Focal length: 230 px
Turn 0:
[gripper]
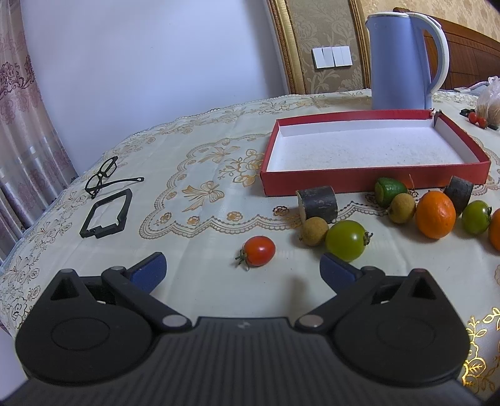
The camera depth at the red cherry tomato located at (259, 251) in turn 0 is 0.19 m.
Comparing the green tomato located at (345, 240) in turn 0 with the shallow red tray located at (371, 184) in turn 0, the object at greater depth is the shallow red tray.
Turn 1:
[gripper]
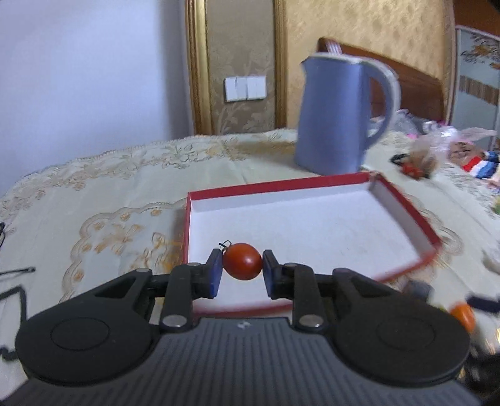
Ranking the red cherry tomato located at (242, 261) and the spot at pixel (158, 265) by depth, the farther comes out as the spot at pixel (158, 265).
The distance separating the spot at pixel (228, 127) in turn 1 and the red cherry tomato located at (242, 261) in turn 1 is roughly 0.82 m.
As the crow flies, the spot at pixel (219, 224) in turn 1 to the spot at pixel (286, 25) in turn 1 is 0.89 m.
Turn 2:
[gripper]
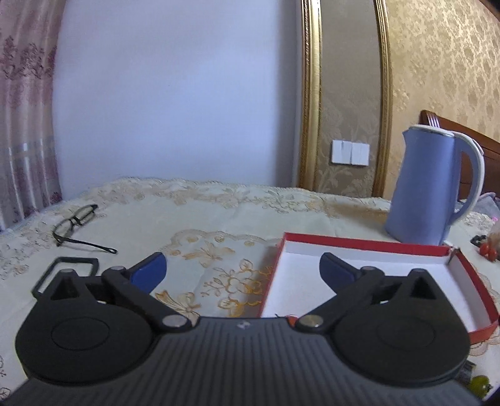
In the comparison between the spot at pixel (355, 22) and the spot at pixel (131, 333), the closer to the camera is the spot at pixel (131, 333).
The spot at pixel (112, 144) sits 0.94 m from the camera.
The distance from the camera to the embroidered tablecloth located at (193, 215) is 0.48 m.
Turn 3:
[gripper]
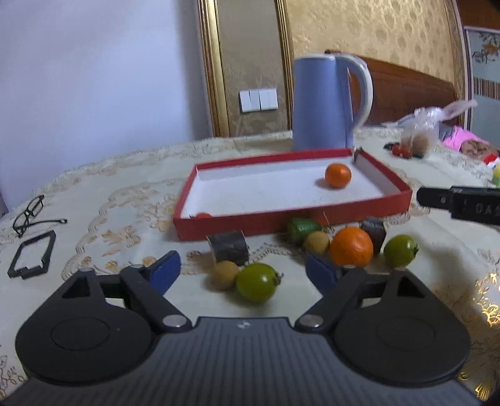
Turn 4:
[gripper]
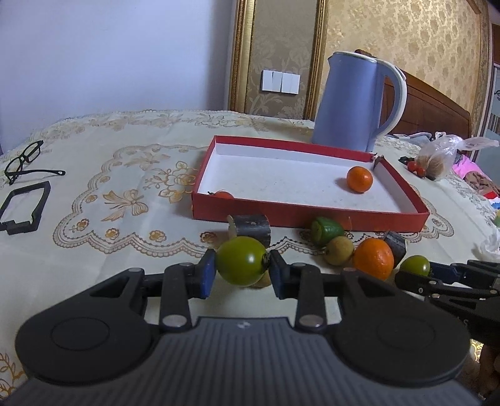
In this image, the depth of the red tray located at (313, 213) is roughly 0.24 m.
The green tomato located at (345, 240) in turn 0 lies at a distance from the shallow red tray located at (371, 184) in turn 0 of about 0.10 m.
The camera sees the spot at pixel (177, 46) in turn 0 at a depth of 0.83 m.
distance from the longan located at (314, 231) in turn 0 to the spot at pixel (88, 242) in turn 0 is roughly 0.31 m
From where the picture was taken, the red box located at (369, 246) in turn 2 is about 0.32 m away.
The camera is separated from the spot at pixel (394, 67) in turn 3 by 1.10 m.
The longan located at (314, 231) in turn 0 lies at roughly 0.19 m from the camera.
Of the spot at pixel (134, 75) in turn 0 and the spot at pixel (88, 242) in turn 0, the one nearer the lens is the spot at pixel (88, 242) in turn 0.
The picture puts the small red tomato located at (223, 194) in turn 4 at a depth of 0.25 m.
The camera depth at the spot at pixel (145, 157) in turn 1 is 0.52 m.
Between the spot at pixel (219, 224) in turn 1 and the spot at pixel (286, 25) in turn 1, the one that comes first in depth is the spot at pixel (219, 224) in turn 1.
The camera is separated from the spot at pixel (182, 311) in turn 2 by 0.23 m.
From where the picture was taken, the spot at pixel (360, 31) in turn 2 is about 0.70 m away.
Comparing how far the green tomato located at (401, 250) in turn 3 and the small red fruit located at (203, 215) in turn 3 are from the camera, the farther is the small red fruit.
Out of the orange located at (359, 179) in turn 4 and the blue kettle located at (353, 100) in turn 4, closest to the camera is the orange.
